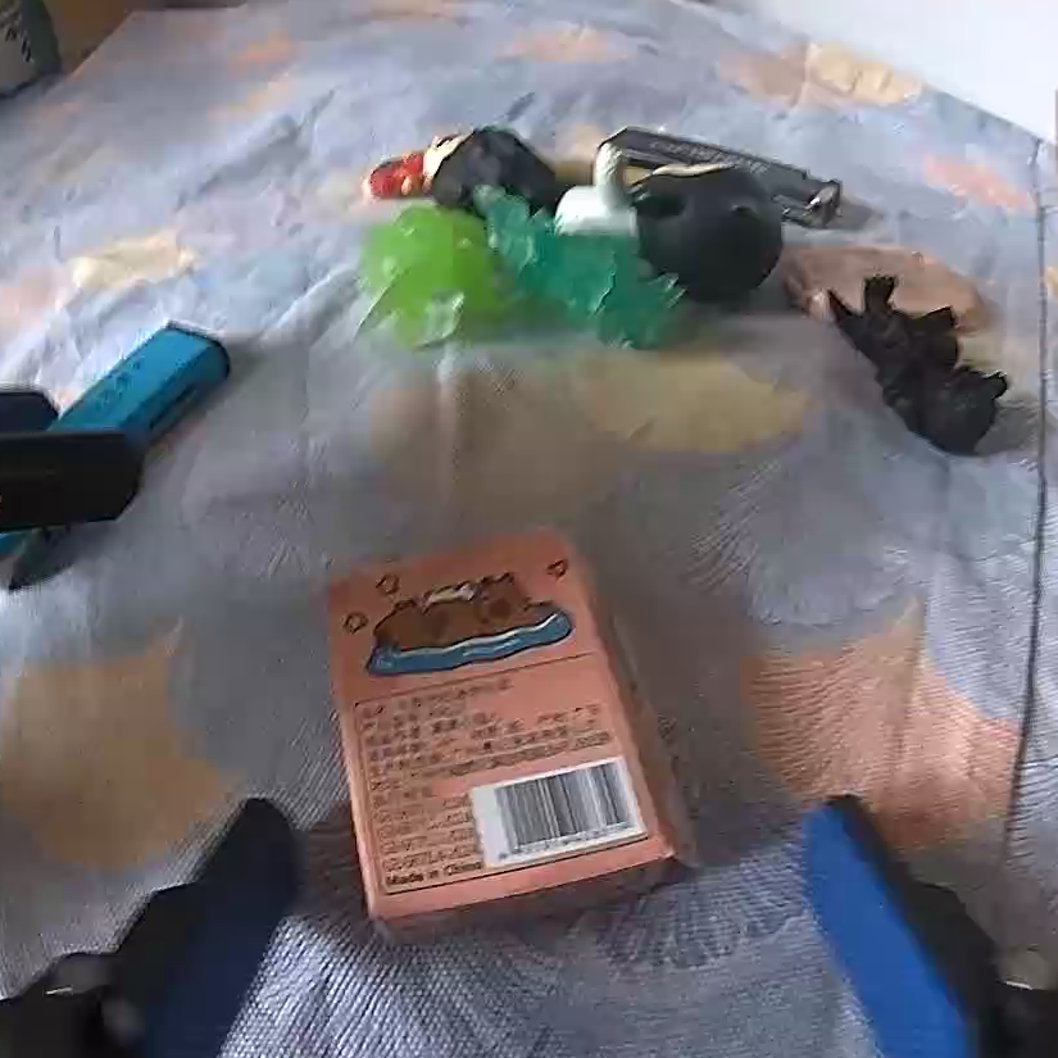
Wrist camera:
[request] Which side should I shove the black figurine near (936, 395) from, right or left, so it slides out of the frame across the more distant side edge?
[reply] right
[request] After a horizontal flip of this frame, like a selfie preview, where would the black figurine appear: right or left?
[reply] left
